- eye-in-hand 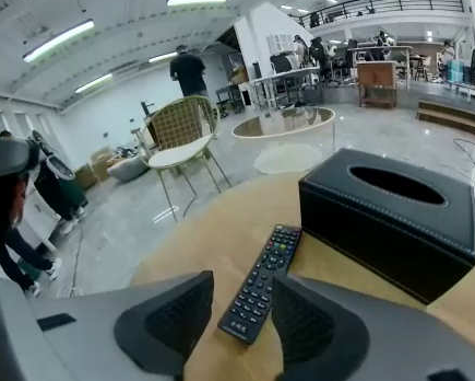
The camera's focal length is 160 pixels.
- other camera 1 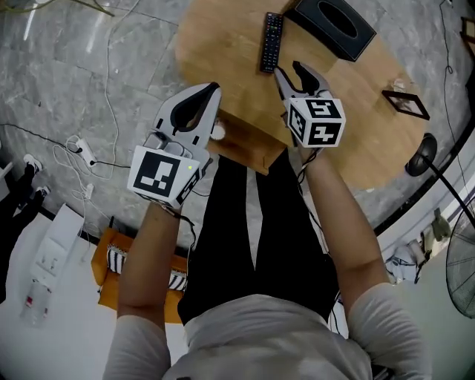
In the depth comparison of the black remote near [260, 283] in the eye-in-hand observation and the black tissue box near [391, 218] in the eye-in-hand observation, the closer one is the black tissue box.
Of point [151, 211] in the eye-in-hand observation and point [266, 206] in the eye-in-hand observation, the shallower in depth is point [266, 206] in the eye-in-hand observation.
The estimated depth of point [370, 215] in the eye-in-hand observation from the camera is 136 mm.
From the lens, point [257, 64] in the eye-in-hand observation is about 4040 mm away.
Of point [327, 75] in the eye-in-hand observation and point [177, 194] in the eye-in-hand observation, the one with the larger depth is point [327, 75] in the eye-in-hand observation.
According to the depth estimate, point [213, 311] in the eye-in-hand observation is 190 mm from the camera.
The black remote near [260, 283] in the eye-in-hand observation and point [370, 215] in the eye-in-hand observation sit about 149 mm from each other.
